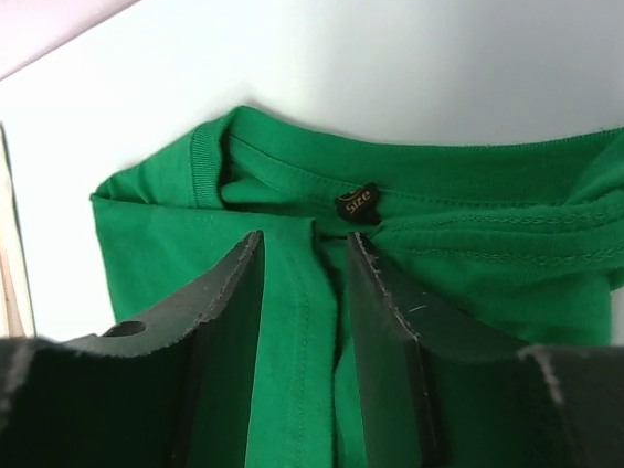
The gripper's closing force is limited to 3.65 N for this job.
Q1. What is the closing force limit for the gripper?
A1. 3.65 N

Q2. Which object, the neck label at pixel 359,203 or point 247,77, has more distance to the camera? Reply in plain English.
A2. My answer is point 247,77.

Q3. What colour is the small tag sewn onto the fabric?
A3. Black

Q4. How much farther into the scene does point 261,16 lie than point 289,231 in cm? Reply in plain English.
A4. Approximately 2.7 cm.

Q5. Depth reading at point 61,71 in cm? Reply in plain English.
A5. It's 30.7 cm away.

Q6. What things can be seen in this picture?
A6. A green piece of fabric or clothing with a small tag, a white surface under it, and two dark gripper fingers.

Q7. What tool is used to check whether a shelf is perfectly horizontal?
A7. A spirit level

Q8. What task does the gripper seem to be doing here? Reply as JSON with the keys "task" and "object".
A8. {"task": "handling or folding cloth", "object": "green fabric item"}

